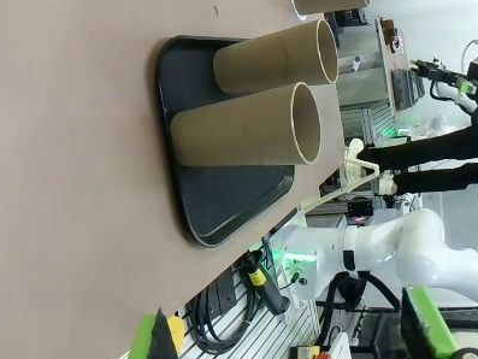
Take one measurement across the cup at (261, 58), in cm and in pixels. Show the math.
True size ≈ 16.6 cm
Opposite edges: (214, 63), (336, 51)
Apparent size = √((336 - 214)² + (63 - 51)²) = 123 px
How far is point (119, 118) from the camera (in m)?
0.402
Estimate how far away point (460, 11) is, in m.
2.765
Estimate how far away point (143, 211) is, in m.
0.425
